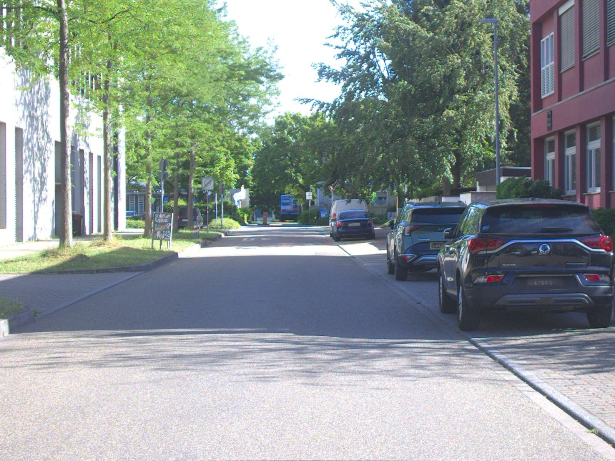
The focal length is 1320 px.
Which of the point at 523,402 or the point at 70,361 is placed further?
the point at 70,361

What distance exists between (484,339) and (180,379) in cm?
496

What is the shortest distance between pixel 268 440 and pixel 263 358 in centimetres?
475

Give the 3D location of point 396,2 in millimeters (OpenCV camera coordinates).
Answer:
(3872, -9830, 57185)

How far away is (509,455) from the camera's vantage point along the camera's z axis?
8155mm

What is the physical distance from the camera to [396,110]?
5574 cm

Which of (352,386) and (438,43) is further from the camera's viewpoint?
(438,43)

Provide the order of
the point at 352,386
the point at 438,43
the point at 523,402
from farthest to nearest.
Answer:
the point at 438,43
the point at 352,386
the point at 523,402

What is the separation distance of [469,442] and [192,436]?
1.84 meters

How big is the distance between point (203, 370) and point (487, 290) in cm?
456

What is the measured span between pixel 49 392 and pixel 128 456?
316 cm

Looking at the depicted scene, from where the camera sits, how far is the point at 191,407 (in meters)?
10.1

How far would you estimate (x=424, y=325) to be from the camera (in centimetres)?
1730

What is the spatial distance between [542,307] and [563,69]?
2675 cm

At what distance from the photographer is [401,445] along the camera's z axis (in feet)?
28.0

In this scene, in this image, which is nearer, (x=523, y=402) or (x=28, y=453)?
(x=28, y=453)

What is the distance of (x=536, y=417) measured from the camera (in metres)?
9.82

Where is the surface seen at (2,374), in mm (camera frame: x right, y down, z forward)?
(-2849, 1337, 12316)

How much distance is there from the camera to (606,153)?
36.1 metres

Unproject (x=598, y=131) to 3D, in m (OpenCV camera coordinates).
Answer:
(8.12, -2.73, 36.77)

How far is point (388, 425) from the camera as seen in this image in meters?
9.31

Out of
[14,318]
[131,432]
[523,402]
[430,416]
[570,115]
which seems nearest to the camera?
[131,432]

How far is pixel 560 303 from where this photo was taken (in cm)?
1542
